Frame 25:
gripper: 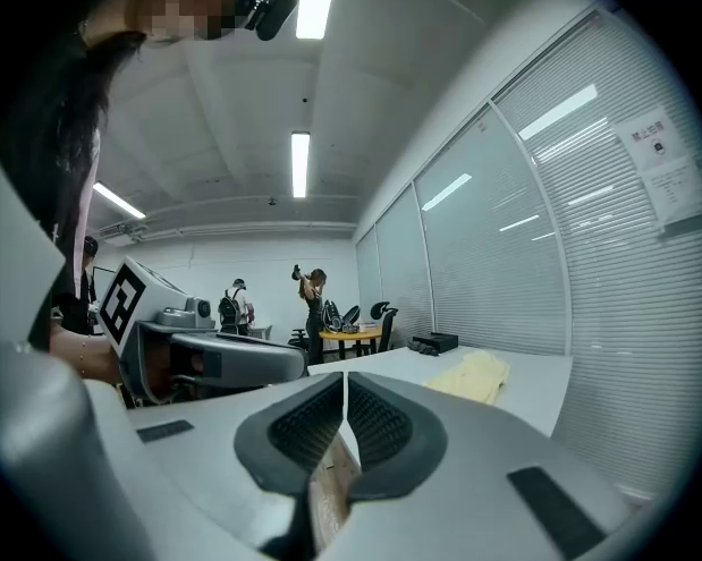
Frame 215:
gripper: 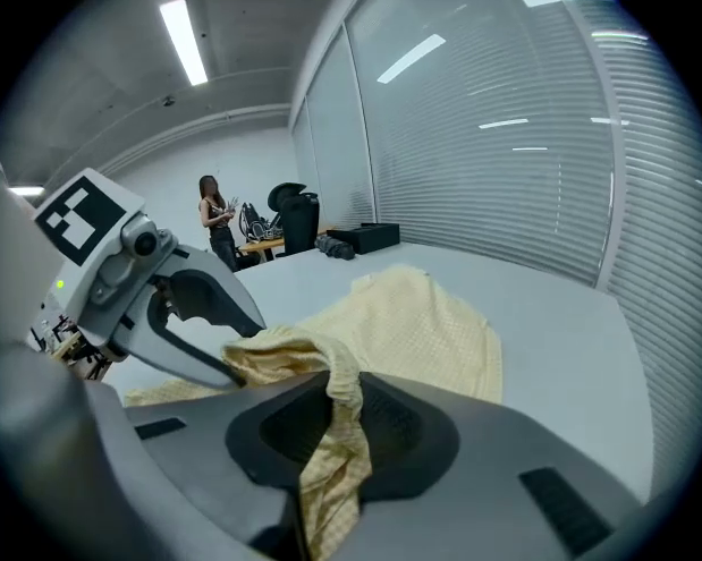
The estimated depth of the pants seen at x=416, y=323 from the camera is 20.1 centimetres.
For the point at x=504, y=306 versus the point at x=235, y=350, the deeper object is the point at x=504, y=306.
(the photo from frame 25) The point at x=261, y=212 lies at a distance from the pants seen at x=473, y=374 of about 415.4 centimetres.
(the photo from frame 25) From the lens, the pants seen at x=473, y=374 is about 55.9 centimetres away.
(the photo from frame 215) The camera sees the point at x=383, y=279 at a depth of 31.4 centimetres.
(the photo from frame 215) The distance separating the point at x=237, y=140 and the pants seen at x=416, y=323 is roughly 359.2 centimetres.
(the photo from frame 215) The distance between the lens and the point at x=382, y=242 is 62.6 centimetres.
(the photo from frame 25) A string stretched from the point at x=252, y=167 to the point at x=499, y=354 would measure 411.1 centimetres.
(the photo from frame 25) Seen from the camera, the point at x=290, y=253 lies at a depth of 352.0 centimetres.
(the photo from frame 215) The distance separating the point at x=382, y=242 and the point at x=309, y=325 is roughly 47.6 centimetres.
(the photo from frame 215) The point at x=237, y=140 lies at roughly 207.4 centimetres from the camera.
